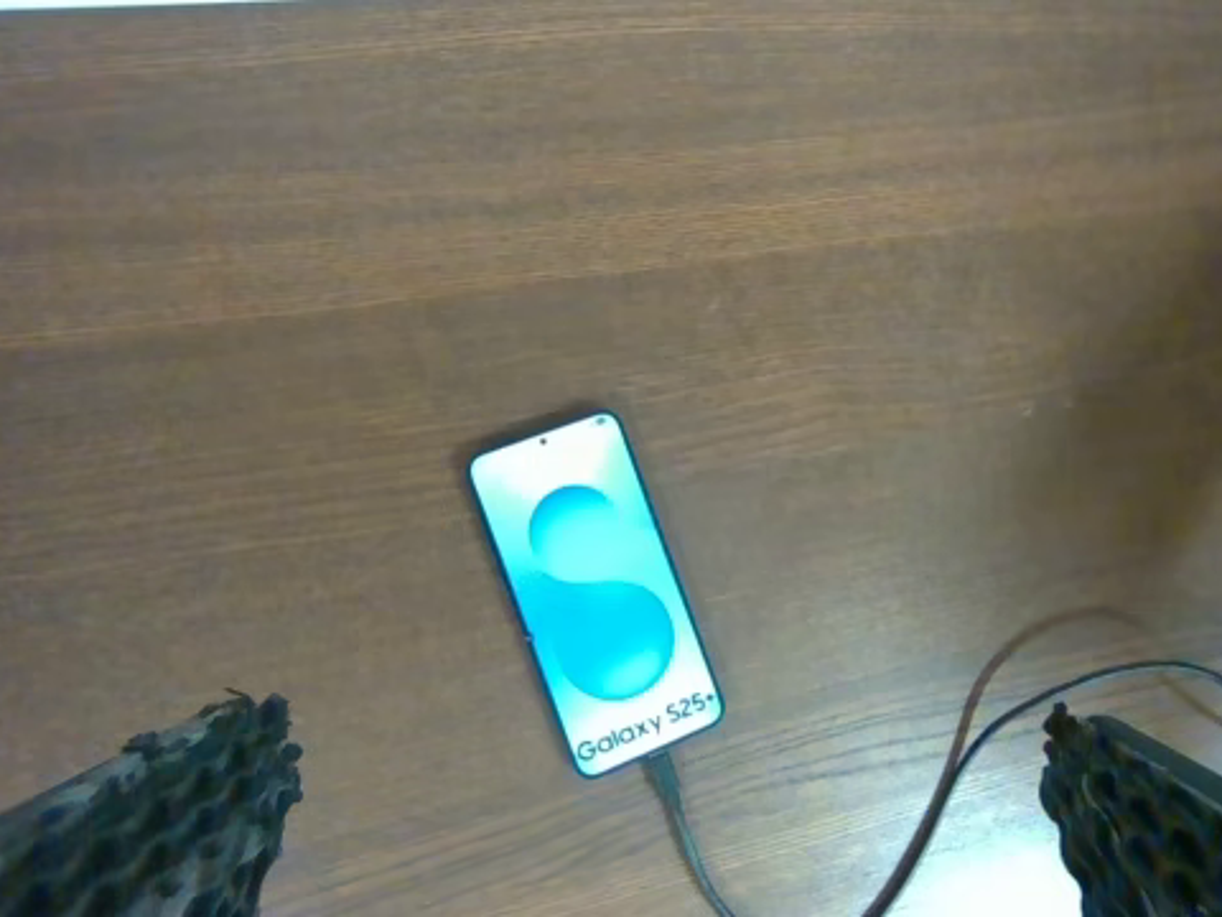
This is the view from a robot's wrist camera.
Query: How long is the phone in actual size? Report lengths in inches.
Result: 6.2 inches
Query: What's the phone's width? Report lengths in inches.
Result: 3.0 inches
